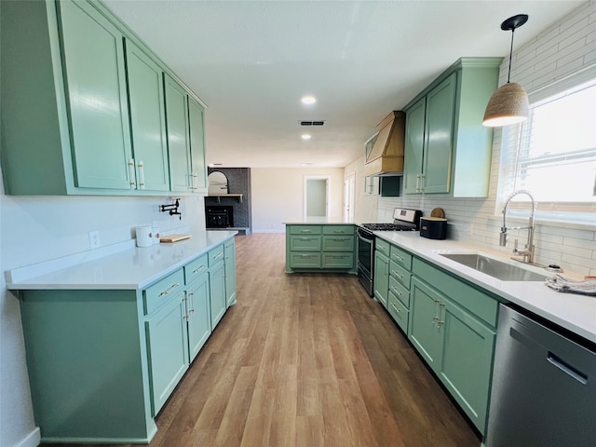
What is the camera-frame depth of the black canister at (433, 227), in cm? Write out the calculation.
Edges: (419, 228), (447, 228)
Real size across the view ~ 29.5 cm
Size in the image = 447 - 419 = 28 px
Focal length ~ 240 px
Distance = focal length * real size / size in the image = 240 * 29.5 / 28 = 252.9 cm
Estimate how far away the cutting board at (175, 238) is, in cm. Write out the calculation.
Edges: (159, 240), (191, 236)
Real size across the view ~ 30.7 cm
Size in the image = sqrt((191 - 159)**2 + (240 - 236)**2) = 32 px
Distance = focal length * real size / size in the image = 240 * 30.7 / 32 = 230.2 cm
